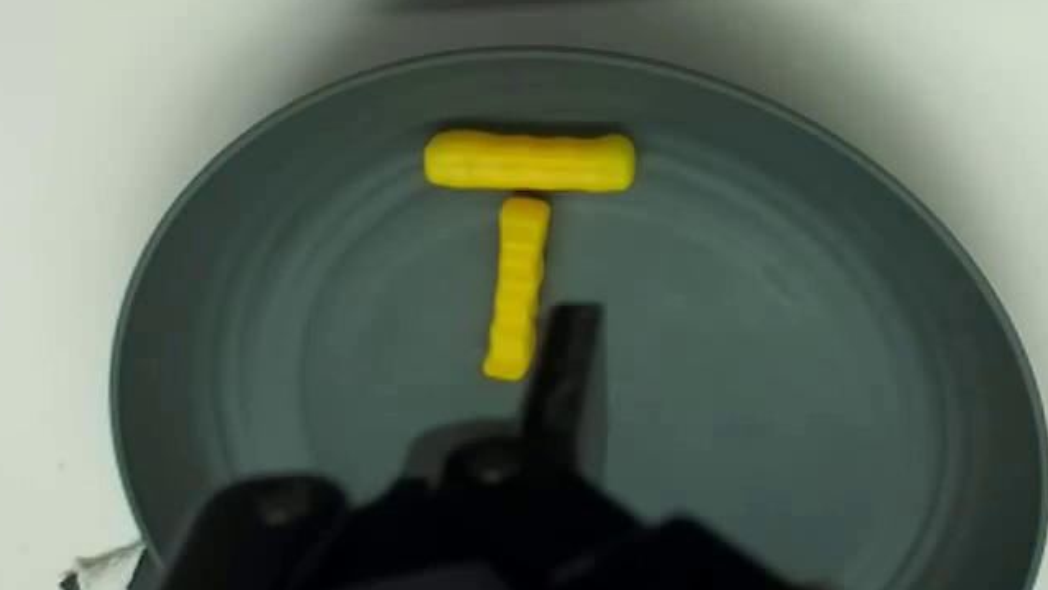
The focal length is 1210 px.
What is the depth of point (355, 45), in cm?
31.5
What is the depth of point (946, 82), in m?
0.302
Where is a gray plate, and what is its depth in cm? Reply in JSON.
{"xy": [822, 390], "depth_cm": 33.7}
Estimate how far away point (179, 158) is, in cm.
33.4
